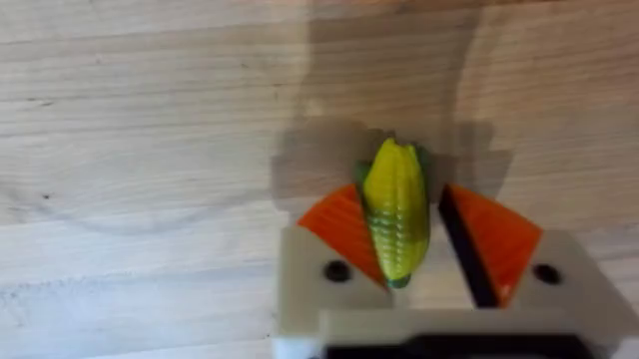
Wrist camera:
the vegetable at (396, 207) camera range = 17.7 centimeters
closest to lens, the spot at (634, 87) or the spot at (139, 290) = The spot at (634, 87)
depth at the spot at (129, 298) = 24.1 centimeters
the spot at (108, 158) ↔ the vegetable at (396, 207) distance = 14.3 centimeters
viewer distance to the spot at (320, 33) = 15.2 centimeters
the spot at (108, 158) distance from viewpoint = 17.8 centimeters
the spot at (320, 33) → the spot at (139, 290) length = 19.7 centimeters
